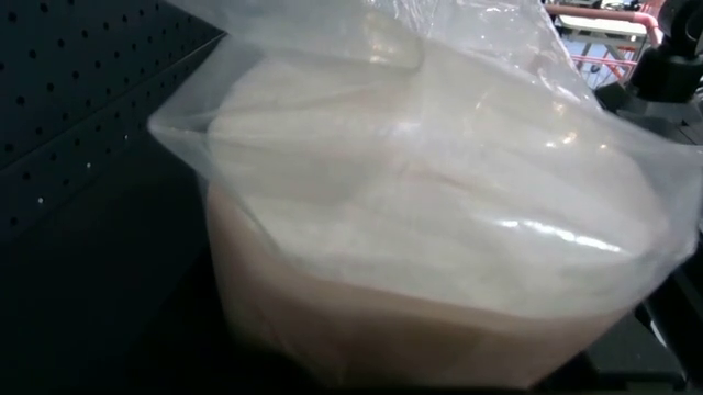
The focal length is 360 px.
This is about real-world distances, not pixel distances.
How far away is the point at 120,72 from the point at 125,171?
0.325ft

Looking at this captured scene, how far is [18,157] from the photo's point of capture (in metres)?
0.28

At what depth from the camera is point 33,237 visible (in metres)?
0.29

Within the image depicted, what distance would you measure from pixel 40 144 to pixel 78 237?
0.08m

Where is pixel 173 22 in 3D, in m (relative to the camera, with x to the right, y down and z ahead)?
(-0.214, -0.213, 0.422)

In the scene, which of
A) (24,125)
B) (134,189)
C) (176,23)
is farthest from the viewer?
(176,23)

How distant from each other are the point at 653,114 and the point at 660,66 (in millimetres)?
66

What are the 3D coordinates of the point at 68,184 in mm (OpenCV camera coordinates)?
(-254, -16, 318)

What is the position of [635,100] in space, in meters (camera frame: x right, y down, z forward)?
(0.394, -0.144, 0.506)

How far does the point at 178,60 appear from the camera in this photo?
436mm

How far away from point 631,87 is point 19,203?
2.367 feet

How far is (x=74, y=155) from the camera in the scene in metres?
0.32

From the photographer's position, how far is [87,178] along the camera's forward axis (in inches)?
13.18

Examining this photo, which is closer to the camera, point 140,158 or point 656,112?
point 140,158

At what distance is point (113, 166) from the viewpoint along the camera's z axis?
359 millimetres

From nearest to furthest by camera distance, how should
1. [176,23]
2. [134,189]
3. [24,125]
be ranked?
[24,125] < [134,189] < [176,23]

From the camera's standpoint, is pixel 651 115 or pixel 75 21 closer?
pixel 75 21

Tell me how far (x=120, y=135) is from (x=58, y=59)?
0.09m

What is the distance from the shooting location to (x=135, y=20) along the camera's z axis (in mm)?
370

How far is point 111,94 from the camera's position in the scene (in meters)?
0.35

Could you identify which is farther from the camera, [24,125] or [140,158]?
[140,158]

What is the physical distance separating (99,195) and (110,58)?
134 millimetres

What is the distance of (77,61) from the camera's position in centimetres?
31.4
